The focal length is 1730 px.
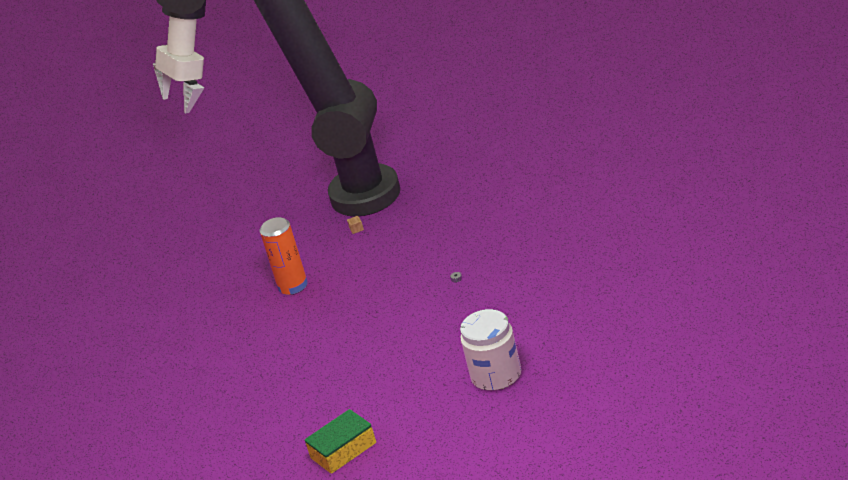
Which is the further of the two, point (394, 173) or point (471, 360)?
point (394, 173)

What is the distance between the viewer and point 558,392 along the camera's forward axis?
2645 mm

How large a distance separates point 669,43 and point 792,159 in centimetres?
51.2

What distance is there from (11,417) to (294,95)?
1014 millimetres

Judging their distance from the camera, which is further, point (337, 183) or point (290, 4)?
point (337, 183)

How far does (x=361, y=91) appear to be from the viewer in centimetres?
311.1

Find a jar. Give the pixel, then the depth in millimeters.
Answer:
[490, 350], 2629 millimeters

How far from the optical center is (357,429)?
8.567 ft

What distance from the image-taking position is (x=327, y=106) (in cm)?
306.1

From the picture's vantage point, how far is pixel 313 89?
3.04 meters

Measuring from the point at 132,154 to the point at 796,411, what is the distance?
158.8 centimetres

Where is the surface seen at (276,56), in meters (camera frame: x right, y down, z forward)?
(-0.320, -0.398, 3.751)

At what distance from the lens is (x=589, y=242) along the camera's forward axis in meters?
2.95

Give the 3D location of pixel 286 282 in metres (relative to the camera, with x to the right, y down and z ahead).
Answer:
(-0.237, 0.073, 2.984)

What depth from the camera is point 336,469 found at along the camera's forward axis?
2602mm

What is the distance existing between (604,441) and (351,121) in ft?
2.70

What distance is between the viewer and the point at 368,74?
11.804ft
